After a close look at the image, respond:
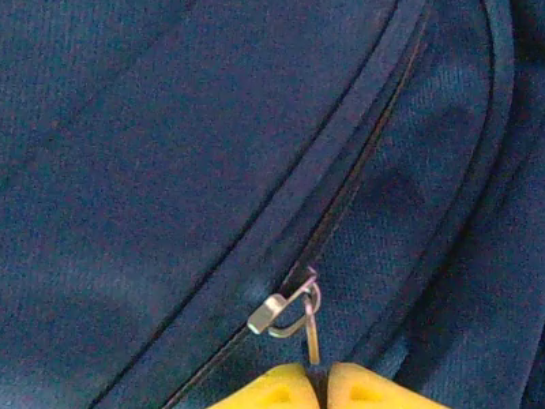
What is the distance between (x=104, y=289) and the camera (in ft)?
0.31

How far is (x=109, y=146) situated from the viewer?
91 mm

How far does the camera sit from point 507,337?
0.402ft

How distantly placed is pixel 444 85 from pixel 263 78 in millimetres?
58

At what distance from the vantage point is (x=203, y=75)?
9.4cm

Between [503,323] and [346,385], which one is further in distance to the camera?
[503,323]

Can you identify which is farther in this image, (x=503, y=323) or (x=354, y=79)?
(x=503, y=323)

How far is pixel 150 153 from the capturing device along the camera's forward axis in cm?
9.3

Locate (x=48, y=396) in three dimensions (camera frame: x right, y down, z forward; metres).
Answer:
(-0.038, 0.032, 0.093)

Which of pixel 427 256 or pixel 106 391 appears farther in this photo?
pixel 427 256

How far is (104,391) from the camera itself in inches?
3.79

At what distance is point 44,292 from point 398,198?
0.08m

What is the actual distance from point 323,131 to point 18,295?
0.195 feet

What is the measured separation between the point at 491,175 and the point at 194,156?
0.281 ft

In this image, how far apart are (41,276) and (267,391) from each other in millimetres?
42

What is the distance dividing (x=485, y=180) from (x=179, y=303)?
0.288ft

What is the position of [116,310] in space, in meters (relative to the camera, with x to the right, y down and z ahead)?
(-0.027, 0.018, 0.095)

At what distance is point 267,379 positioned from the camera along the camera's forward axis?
86 millimetres

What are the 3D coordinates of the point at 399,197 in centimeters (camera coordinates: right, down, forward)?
(3.2, -0.2, 13.1)

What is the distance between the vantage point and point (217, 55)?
0.09 meters

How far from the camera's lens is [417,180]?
0.13 meters
